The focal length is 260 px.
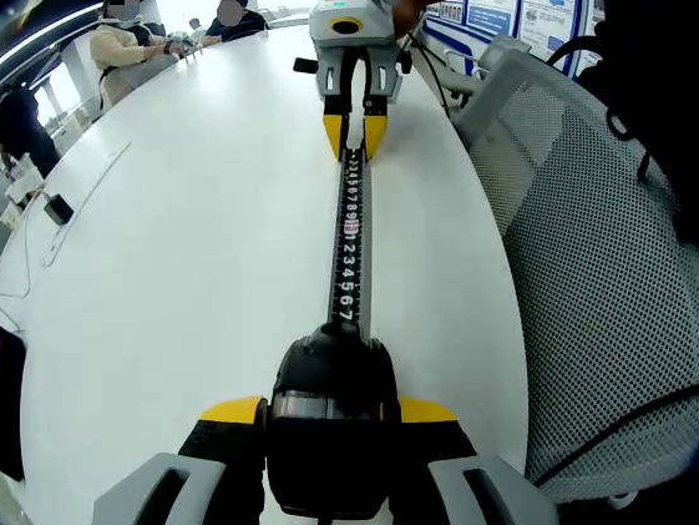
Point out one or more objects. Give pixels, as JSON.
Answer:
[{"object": "grey mesh chair", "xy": [616, 261]}]

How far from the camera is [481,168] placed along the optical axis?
29.6 cm

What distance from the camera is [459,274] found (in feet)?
0.643

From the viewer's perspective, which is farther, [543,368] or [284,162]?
[284,162]

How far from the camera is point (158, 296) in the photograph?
0.183 metres

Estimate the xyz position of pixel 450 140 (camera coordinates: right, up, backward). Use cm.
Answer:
(13.2, 16.0, -30.1)

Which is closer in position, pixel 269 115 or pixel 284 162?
pixel 284 162

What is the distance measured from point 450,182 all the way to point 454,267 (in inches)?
4.12

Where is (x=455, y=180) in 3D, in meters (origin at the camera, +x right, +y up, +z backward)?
(0.113, 0.088, -0.256)

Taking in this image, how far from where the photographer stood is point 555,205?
0.626 feet

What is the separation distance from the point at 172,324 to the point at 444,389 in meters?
0.206

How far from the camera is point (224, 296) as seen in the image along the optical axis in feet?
0.605

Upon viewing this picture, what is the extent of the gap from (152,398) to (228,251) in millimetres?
138

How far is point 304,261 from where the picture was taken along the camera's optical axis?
0.201m

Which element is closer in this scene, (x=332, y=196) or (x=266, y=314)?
(x=266, y=314)

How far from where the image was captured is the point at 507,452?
0.123m

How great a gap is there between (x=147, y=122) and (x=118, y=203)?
311mm

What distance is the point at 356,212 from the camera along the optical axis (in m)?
0.225
